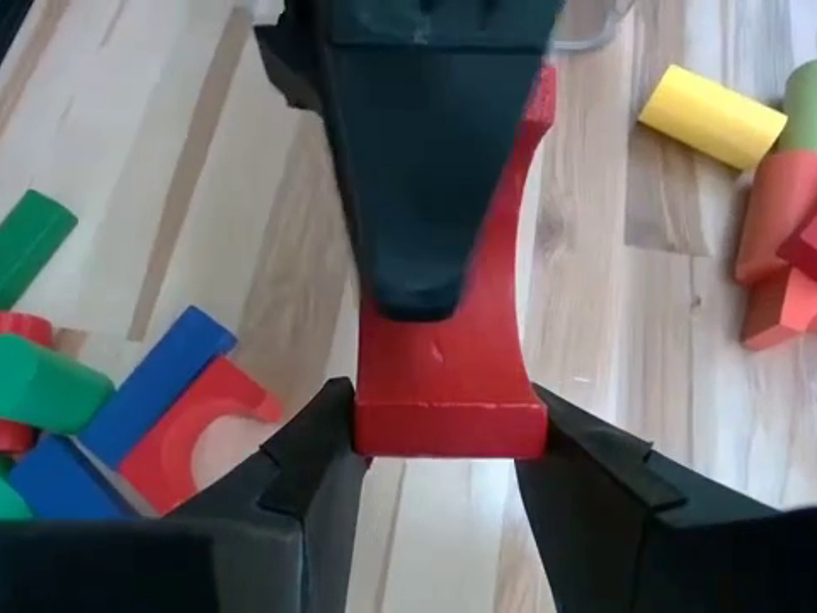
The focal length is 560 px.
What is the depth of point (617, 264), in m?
0.27
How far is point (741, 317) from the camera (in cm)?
25.7
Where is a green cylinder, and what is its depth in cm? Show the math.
Pixel: (24, 383)
Edge pixels: (18, 420), (48, 350)
Apparent span = sqrt((48 - 18)^2 + (420 - 350)^2) = 76 px
Real span ≈ 2.8 cm
Distance = focal length * real span / apparent span = 560 * 2.8 / 76 = 20.6 cm
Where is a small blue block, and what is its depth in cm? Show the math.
Pixel: (198, 339)
Edge pixels: (95, 455), (214, 322)
Apparent span = sqrt((214 - 95)^2 + (455 - 322)^2) = 178 px
Real span ≈ 7.4 cm
Distance = focal length * real span / apparent span = 560 * 7.4 / 178 = 23.3 cm
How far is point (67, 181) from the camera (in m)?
0.30
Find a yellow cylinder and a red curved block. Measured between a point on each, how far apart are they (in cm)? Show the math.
Yellow cylinder: at (715, 120), depth ≈ 26.5 cm
Red curved block: at (225, 392), depth ≈ 22.4 cm
Offset across the image ≈ 25.6 cm
Depth offset = 26.5 - 22.4 = 4.1 cm
Straight-line distance = sqrt(offset across the image^2 + depth offset^2) = sqrt(25.6^2 + 4.1^2) = 25.9 cm
